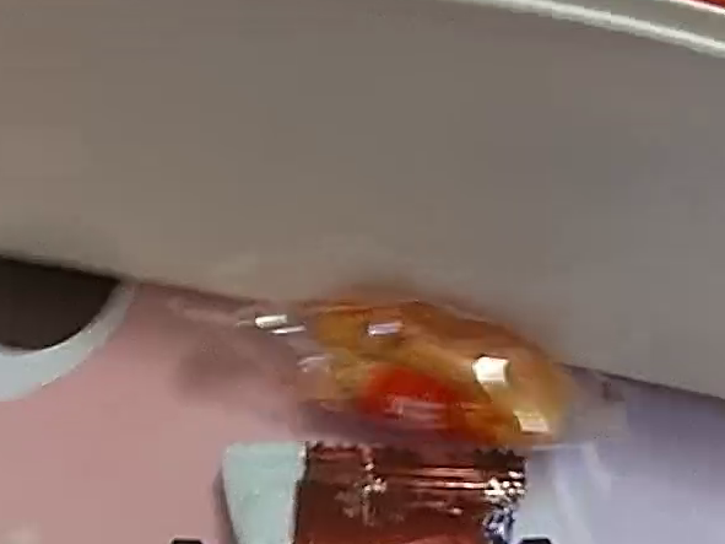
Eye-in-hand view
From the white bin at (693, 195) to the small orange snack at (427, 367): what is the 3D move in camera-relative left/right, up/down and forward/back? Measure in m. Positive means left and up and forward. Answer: 0.033, -0.023, 0.033
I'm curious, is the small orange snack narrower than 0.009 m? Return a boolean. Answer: false
